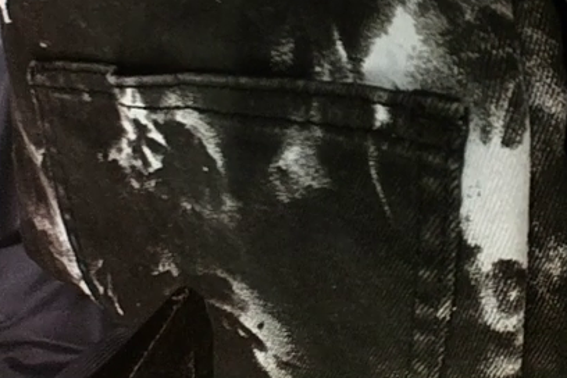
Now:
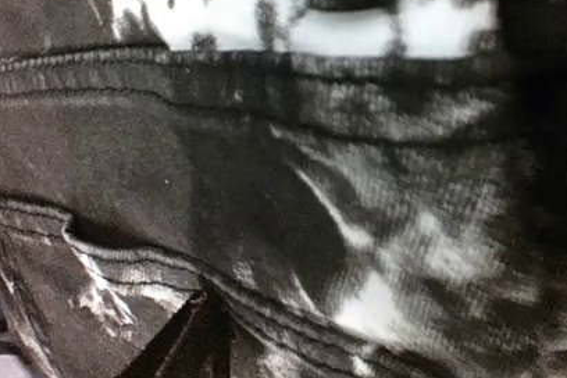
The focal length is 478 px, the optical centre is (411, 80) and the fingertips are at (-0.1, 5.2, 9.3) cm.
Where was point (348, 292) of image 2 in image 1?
[378, 30]
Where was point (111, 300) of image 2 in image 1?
[140, 148]
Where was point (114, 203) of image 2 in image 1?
[161, 38]
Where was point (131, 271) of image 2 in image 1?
[169, 95]
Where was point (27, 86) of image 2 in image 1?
out of view
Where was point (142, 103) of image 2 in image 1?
out of view
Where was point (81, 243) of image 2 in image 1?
[128, 78]
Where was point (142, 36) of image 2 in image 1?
out of view
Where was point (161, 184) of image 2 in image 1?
[212, 4]
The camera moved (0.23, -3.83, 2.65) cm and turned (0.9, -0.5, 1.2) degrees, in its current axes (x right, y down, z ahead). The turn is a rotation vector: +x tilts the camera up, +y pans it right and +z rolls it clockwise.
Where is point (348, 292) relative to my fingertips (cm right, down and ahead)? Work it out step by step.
Same point in image 1: (378, 30)
Lens distortion: large, but it has little effect on this depth
Without the rotation = (378, 30) rotated by (-0.9, 0.5, -1.2) degrees = (381, 38)
Disparity in y = 38 - 292 = -254 px
Pixels from centre = 38 - 80 = -42 px
Depth = (focal length * move down - pixels from centre * move ahead) / disparity = (478 * (-3.83) - (-42) * 2.65) / (-254) = (-1830.74 - (-111.3)) / (-254) = -1719.44 / (-254) = 6.8 cm
Right of the camera ≈ -1.0 cm
Down from the camera ≈ 3.2 cm
Offset = (right, down, depth) - fingertips = (-1.0, 3.2, 6.8) - (-0.1, 5.2, 9.3) = (-0.9, -2.0, -2.5) cm
Is that point where the fingertips would close? no
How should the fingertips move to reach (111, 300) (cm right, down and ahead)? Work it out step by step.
Same point in image 1: (140, 148)
Lens distortion: too large to triangulate
Depth ≈ 10.6 cm
Right of the camera ≈ -8.4 cm
Down from the camera ≈ 6.2 cm
Offset = (right, down, depth) - fingertips = (-8.4, 6.2, 10.6) - (-0.1, 5.2, 9.3) = (-8.3, 1.0, 1.3) cm
Is that point where the fingertips would close? no
